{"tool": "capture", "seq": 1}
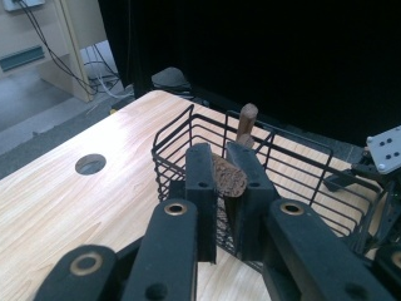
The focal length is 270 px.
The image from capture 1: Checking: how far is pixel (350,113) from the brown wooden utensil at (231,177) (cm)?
124 centimeters
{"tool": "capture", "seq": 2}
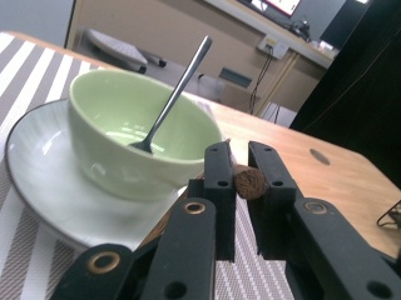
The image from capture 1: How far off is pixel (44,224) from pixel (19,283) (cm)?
8 centimeters
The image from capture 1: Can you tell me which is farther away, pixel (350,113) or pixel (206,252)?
pixel (350,113)
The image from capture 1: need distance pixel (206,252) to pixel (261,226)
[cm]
2 centimeters
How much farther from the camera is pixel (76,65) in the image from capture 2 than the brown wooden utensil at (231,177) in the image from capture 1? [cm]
29 centimeters
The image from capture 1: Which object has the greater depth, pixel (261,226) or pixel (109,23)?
pixel (109,23)
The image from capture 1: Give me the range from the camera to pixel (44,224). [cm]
36 centimeters
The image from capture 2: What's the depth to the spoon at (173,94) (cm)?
25 centimeters
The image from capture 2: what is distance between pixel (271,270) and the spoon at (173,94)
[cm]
18 centimeters
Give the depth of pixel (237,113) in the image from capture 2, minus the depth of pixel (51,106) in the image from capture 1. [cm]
-117 centimeters
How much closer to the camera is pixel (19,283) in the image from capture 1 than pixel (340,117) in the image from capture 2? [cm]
125 centimeters
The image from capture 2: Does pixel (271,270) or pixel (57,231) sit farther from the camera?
pixel (271,270)
